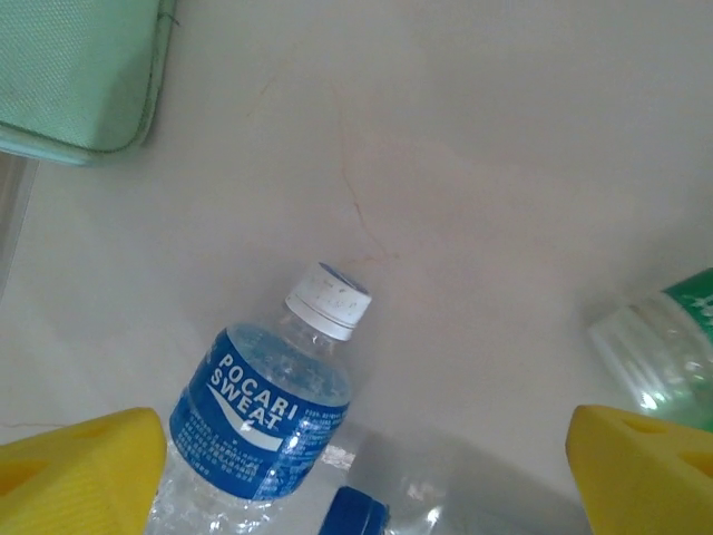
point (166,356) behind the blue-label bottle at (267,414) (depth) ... 0.08 m.
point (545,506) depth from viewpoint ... 0.19 m.
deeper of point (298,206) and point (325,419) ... Point (298,206).
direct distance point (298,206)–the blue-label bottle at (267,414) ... 0.10 m.
